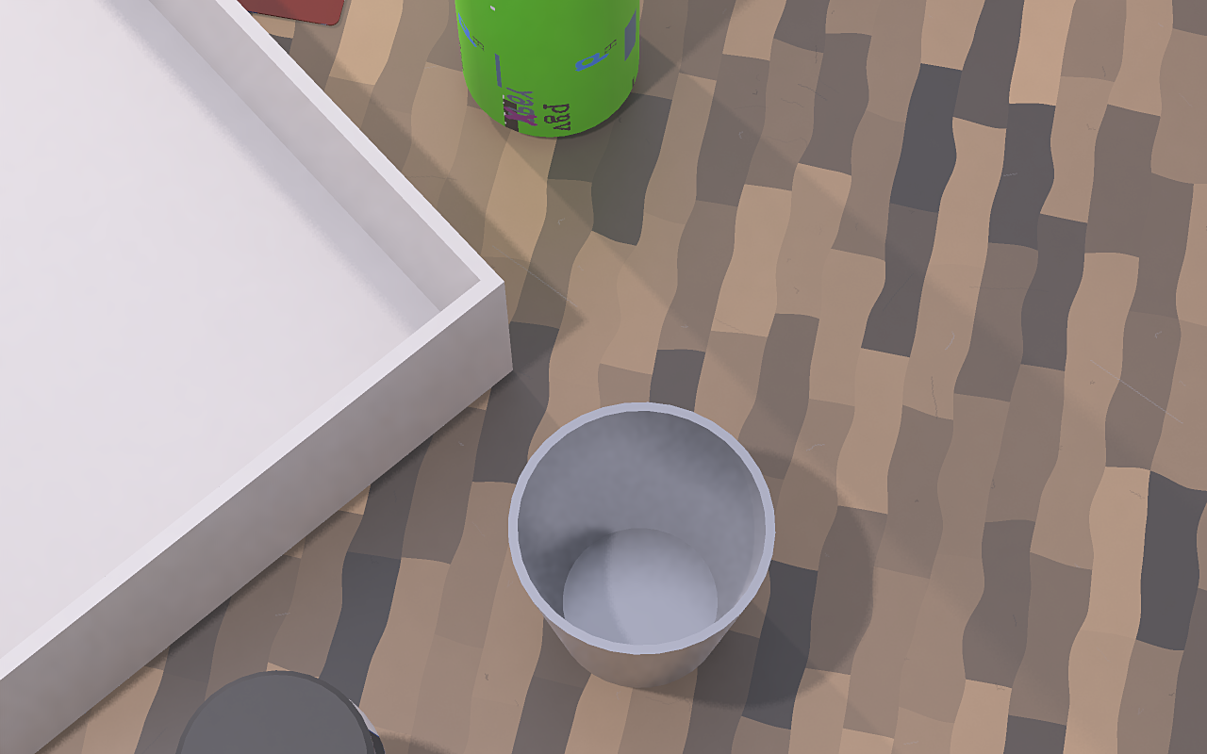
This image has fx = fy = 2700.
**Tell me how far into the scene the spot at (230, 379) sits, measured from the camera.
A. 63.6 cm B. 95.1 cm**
B

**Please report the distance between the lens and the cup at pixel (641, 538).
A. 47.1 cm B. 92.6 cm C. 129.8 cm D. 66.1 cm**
B

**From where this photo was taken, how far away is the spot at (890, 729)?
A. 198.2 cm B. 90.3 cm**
B

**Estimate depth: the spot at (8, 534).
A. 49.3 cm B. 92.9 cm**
B

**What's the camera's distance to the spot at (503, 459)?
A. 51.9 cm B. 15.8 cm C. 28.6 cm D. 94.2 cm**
D

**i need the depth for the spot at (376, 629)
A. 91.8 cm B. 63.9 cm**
A

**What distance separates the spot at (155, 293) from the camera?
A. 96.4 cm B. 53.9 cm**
A

